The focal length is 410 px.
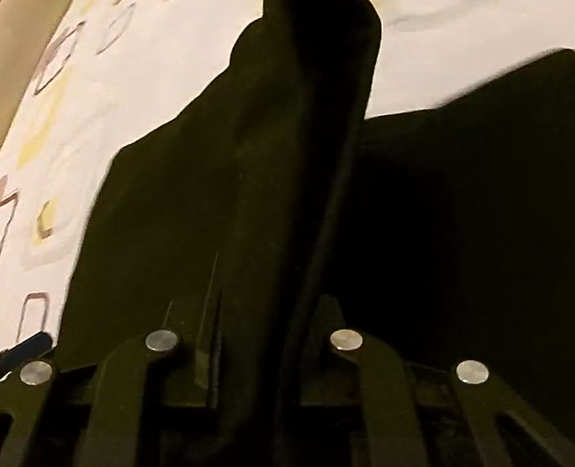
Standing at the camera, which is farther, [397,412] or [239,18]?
[239,18]

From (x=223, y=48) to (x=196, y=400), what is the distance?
36.5 cm

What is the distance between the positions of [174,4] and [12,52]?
3.328ft

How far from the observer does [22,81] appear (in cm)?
110.3

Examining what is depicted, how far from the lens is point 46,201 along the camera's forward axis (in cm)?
57.1

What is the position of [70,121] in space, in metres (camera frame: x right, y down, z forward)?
(-0.384, -0.186, 0.629)

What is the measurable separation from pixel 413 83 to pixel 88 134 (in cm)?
48.7

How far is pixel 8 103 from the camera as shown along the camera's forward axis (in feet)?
3.460

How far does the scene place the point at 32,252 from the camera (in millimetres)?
538

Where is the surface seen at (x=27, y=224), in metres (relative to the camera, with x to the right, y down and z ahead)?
(-0.440, 0.003, 0.598)

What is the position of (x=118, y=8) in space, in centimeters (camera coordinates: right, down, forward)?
(-36.2, -47.0, 72.4)

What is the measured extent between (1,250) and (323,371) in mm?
823

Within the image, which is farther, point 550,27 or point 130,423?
point 550,27

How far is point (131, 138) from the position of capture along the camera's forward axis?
0.429m

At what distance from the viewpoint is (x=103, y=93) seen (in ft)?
1.841

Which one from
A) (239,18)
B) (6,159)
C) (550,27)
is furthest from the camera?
(6,159)

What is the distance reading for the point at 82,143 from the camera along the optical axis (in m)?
0.540

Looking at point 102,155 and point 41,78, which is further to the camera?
point 41,78

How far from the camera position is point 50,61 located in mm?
1026

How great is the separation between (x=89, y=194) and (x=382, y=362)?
1.512 ft

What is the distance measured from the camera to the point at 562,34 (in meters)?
0.160

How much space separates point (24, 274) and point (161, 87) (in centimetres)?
36.5

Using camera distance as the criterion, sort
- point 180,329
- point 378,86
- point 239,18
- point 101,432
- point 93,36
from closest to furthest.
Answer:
1. point 101,432
2. point 180,329
3. point 378,86
4. point 239,18
5. point 93,36
